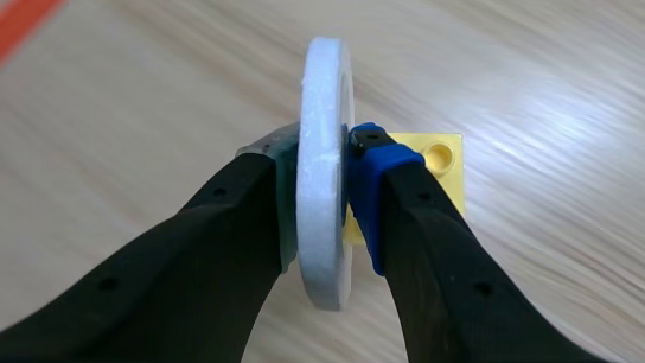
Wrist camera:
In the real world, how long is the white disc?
Roughly 6.4 cm at its longest.
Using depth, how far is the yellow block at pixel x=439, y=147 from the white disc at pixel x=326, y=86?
Just about 5.1 cm.
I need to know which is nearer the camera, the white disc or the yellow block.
the white disc
